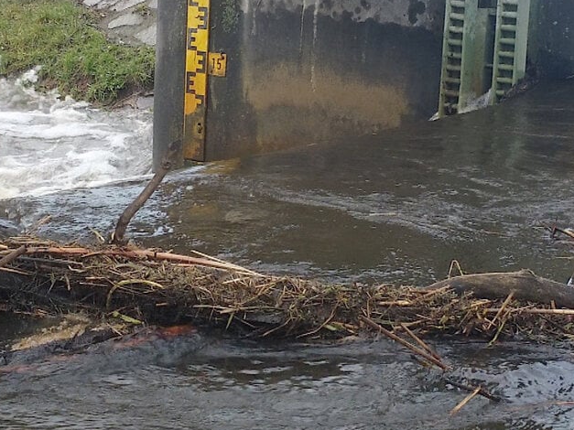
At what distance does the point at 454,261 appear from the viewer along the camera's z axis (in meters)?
4.93

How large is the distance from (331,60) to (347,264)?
214 inches

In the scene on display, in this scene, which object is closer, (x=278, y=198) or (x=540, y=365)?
(x=540, y=365)

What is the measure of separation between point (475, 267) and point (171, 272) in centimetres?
167

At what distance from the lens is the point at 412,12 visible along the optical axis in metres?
10.7

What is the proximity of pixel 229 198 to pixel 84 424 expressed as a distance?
357 cm

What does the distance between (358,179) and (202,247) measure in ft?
6.25

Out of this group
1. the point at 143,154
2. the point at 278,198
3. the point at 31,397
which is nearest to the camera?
the point at 31,397

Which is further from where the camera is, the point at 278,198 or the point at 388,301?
the point at 278,198

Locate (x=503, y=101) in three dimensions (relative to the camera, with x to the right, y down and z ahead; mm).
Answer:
(1850, -976, 10499)

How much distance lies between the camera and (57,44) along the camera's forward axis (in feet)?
55.9

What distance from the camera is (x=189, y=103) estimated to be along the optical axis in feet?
37.6

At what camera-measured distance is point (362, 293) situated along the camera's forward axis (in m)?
4.50

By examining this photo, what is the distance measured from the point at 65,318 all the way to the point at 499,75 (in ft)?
23.0

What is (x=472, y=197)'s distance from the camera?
23.2 feet

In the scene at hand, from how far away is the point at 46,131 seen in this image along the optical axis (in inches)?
578

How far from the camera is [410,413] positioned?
3.77 metres

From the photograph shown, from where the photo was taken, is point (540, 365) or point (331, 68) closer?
point (540, 365)

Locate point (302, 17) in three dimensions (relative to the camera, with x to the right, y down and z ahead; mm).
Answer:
(137, -1742, 10821)

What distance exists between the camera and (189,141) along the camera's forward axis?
11.5m

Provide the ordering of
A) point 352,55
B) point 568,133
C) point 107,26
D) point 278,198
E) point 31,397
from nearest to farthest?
point 31,397 < point 278,198 < point 568,133 < point 352,55 < point 107,26

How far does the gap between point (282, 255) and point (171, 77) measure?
6.07m

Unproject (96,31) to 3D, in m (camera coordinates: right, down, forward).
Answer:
(-2.68, -2.58, 17.22)
